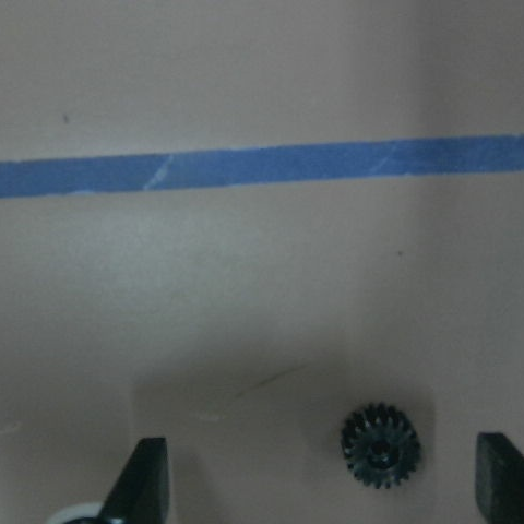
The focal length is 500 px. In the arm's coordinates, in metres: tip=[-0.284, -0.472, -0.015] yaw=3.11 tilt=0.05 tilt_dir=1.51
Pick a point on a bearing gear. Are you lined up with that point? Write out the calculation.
Bearing gear: pixel (379, 444)
Where the gripper would land: (318, 445)
Offset right in the picture ≈ 0.017 m
Offset up in the picture ≈ 0.008 m
Picture right, in the arm's axes = (cos(yaw), sin(yaw)) = (cos(3.11), sin(3.11)) = (-1.000, 0.032)
Picture up, in the arm's axes = (-sin(yaw), cos(yaw)) = (-0.032, -1.000)
Move = offset right × picture right + offset up × picture up = 0.017 × (-1.000, 0.032) + 0.008 × (-0.032, -1.000) = (-0.017, -0.007) m
Target = tip + move = (-0.284, -0.472) + (-0.017, -0.007) = (-0.301, -0.479) m
Distance to move = √((-0.017)² + (-0.007)²) = 0.018 m
Lined up (within 0.02 m)? 0.018 < 0.02, so yes
